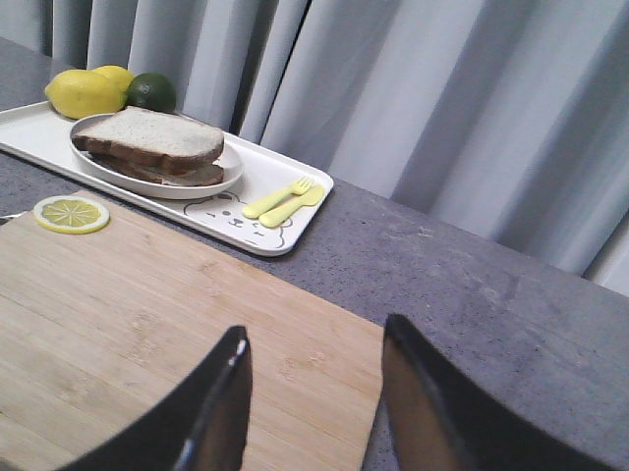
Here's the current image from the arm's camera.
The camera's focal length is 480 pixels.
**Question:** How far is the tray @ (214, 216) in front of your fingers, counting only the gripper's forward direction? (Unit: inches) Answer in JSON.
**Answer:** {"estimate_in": 15.7}

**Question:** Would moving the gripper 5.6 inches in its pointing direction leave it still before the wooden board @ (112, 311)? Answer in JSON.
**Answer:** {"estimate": true}

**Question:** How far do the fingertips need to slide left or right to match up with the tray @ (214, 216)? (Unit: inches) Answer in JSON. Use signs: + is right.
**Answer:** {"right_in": -4.4}

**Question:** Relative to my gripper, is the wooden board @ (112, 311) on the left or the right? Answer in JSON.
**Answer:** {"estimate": "left"}

